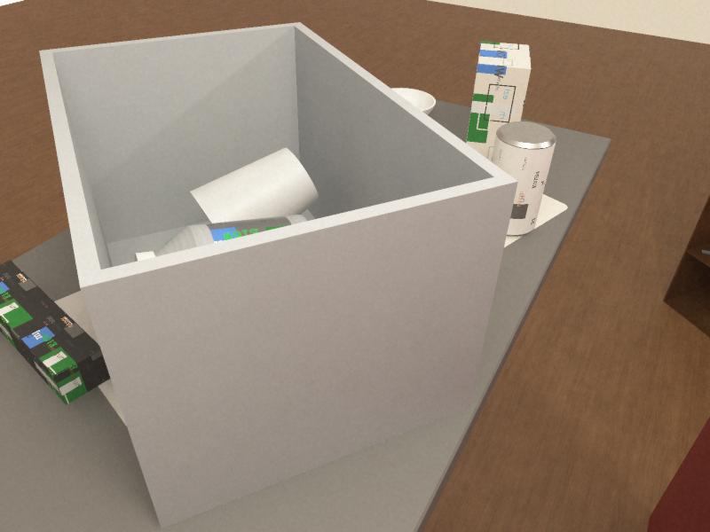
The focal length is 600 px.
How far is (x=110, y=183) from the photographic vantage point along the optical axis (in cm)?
64.5

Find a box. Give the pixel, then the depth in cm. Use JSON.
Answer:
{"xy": [497, 92], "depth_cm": 76.3}

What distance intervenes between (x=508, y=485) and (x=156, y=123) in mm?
1176

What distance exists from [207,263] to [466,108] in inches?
31.97

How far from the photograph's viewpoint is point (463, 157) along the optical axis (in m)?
0.406

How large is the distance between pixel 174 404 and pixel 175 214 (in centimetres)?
38.7

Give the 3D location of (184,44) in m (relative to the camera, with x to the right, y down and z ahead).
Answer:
(-0.172, -0.222, 0.598)

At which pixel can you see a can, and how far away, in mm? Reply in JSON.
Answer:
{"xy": [525, 165], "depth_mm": 655}

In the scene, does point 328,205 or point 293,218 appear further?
point 328,205

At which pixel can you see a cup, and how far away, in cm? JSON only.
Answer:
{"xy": [259, 191], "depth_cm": 55.5}

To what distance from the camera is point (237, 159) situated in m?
0.695

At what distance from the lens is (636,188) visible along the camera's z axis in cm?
255.0

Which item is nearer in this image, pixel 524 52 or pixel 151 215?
pixel 151 215

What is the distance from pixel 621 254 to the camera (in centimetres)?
216.0

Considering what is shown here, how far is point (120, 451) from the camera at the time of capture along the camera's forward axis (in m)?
0.468

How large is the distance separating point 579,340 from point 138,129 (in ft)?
5.028

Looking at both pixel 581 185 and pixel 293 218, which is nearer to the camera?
pixel 293 218

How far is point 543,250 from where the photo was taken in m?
0.697

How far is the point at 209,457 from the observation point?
0.398 metres

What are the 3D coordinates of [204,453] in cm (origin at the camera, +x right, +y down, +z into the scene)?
(-9.9, 12.4, 39.3)
